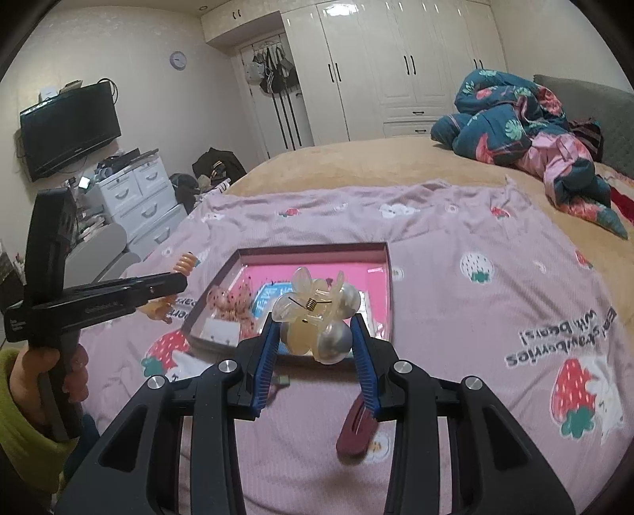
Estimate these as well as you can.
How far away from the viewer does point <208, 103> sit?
214.8 centimetres
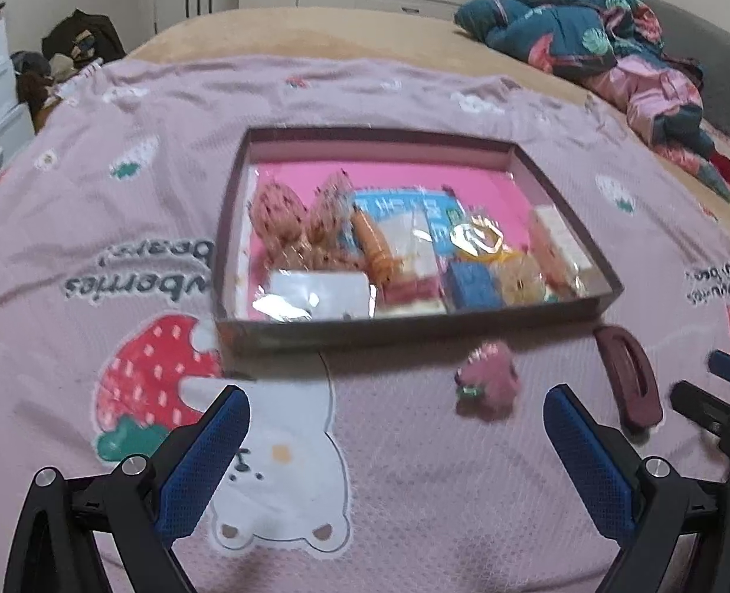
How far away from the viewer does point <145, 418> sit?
17.3 centimetres
